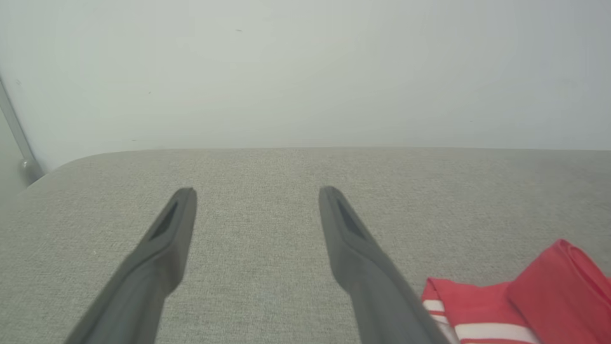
depth of the point at (289, 24) (centimetres) = 60
the point at (610, 285) ↔ the point at (289, 24) distance (centimetres) = 58
the point at (444, 290) vs the point at (301, 127) farther = point at (301, 127)
the point at (301, 127)–the point at (445, 320) distance (centimetres) = 53
the point at (396, 133) depth (centimetres) = 71
the point at (610, 285) distance to camera (centimetres) = 18
